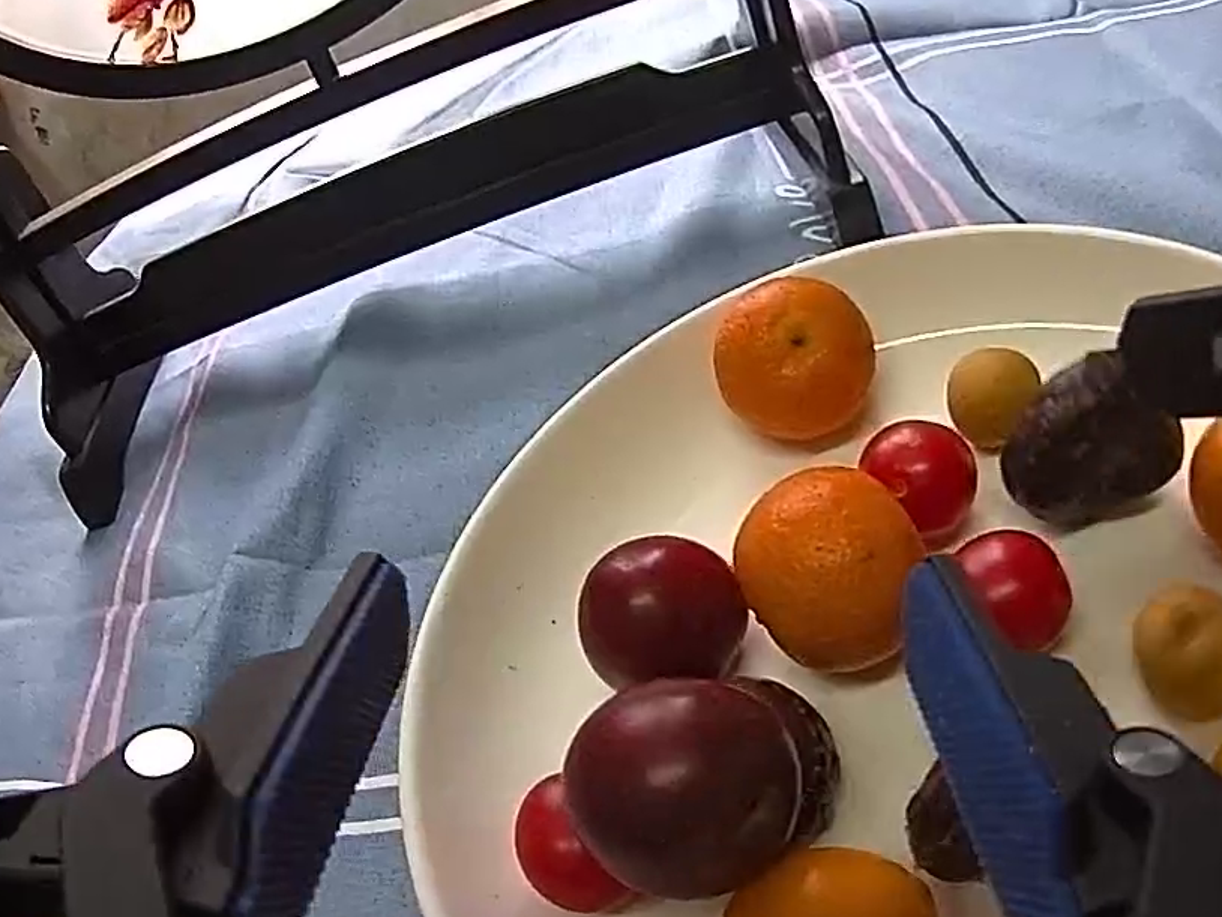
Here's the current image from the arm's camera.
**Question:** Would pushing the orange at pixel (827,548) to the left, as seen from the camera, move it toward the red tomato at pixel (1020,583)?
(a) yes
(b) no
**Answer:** (b)

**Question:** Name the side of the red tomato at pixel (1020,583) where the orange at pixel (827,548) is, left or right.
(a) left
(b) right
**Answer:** (a)

